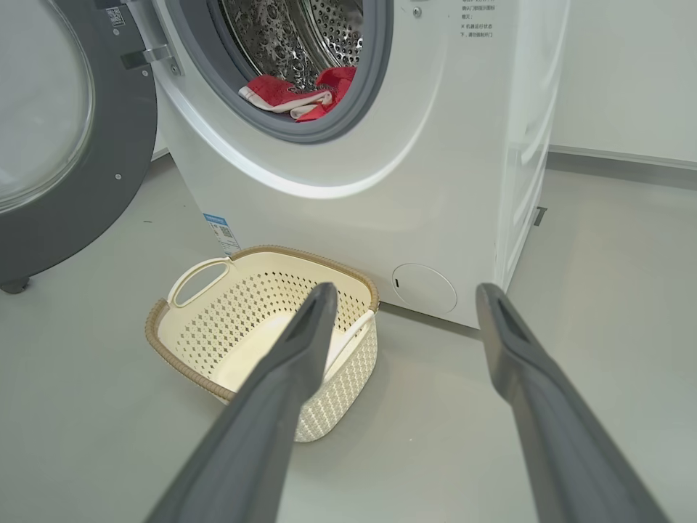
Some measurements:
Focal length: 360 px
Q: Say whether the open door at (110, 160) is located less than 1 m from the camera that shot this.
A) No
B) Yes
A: B
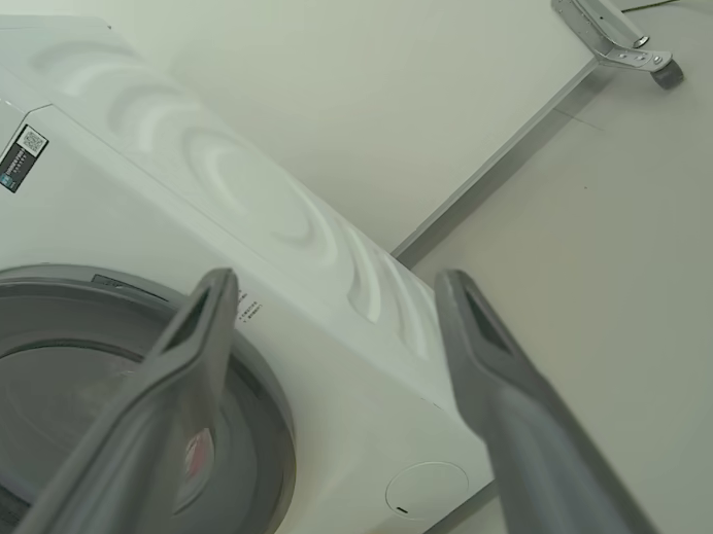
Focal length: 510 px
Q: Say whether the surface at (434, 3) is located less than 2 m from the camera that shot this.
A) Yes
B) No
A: A
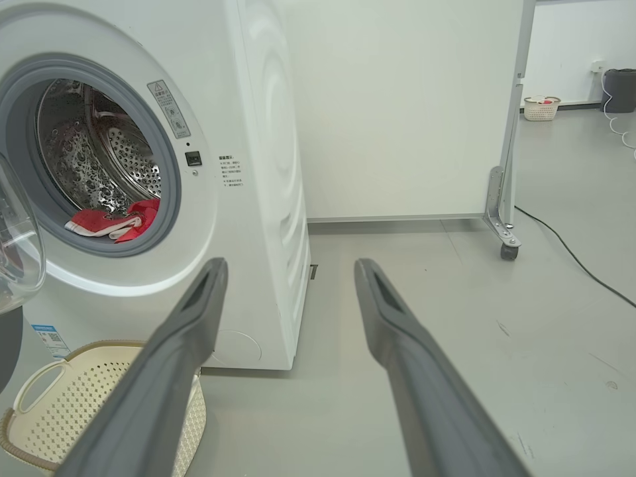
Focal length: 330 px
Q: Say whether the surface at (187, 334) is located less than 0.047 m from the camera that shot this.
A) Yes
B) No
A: B
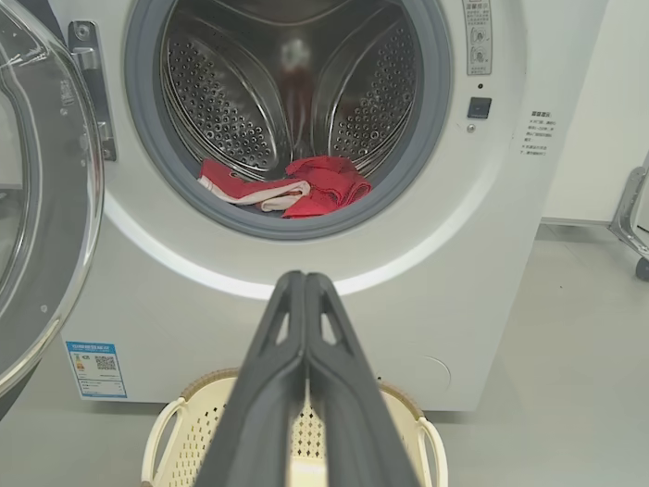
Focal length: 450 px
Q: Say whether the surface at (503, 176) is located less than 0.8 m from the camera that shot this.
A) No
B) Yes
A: B
